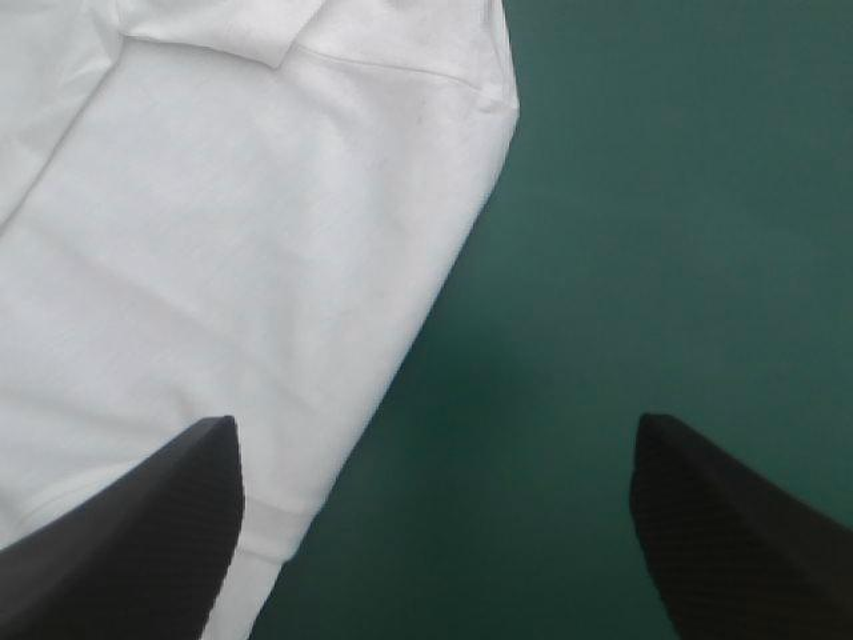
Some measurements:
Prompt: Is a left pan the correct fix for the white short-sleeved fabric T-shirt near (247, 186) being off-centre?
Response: yes

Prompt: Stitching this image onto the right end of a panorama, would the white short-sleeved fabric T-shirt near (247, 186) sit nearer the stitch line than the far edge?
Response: yes

